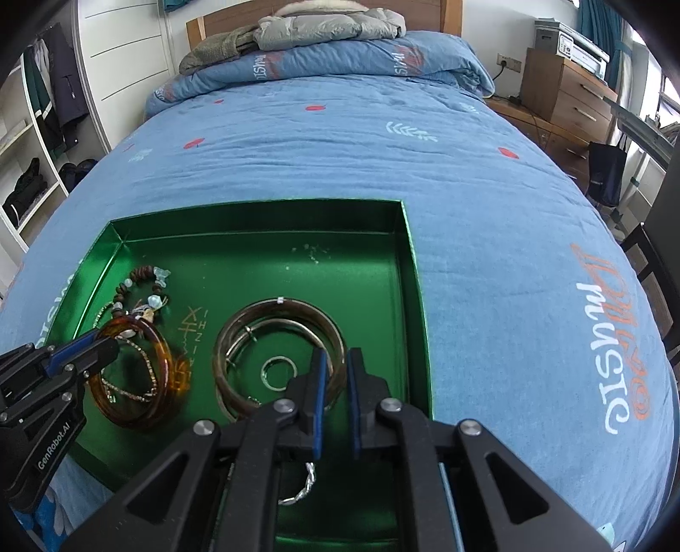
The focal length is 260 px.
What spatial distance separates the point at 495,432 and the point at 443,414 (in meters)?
0.037

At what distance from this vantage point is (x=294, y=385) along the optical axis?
0.300ft

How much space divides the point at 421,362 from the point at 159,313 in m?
0.184

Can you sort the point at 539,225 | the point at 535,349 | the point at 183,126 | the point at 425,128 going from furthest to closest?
the point at 183,126
the point at 425,128
the point at 539,225
the point at 535,349

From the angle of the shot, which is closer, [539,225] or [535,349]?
[535,349]

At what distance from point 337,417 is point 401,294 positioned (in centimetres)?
8.7

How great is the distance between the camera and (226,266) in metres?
0.190

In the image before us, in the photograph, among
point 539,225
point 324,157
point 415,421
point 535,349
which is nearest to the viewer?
point 415,421

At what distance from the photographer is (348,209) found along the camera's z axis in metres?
0.192

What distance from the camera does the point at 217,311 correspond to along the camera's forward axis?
0.166 meters

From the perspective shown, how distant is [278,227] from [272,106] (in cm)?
47.3

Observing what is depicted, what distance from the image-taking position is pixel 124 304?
0.168m

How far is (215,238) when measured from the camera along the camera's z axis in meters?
0.209

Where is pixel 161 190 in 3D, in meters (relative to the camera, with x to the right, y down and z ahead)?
(-0.248, -0.122, 0.287)

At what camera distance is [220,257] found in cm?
19.6

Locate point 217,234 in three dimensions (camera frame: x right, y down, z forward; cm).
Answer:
(-10.7, -3.7, 21.1)

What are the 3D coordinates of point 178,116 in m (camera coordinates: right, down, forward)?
(-0.529, -0.536, 0.620)

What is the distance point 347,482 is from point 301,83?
0.961 metres

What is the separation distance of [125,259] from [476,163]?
0.449 m

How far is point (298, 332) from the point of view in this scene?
0.155 meters

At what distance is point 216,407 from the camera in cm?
12.5

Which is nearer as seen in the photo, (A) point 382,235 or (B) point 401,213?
(B) point 401,213

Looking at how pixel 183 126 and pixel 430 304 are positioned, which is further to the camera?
pixel 183 126
